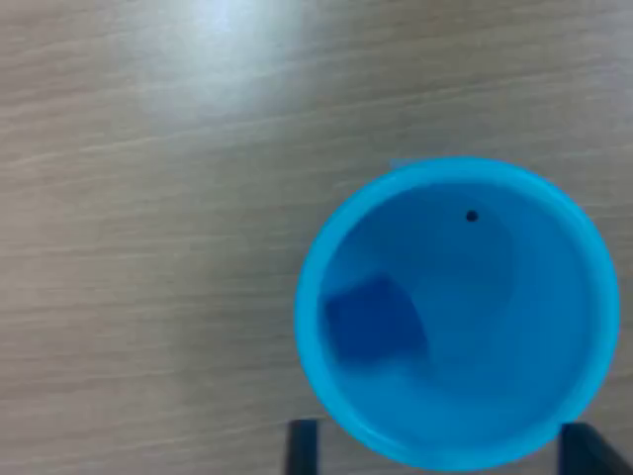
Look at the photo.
> From this vantage point, how far off is the point at <258, 196>, in cm?
25.9
> For this image, determine the depth of the point at <495, 144>. (Unit: cm)
25.4
> How far do you reckon the point at <447, 342> is from the point at <258, 196>, in cm?
10.2
> Does the camera see the point at <425, 440> at a greater distance than the point at <447, 342>? Reply YES or NO.
NO
> What's the distance between the point at <425, 440> and the point at <412, 86>, in cm?
13.9
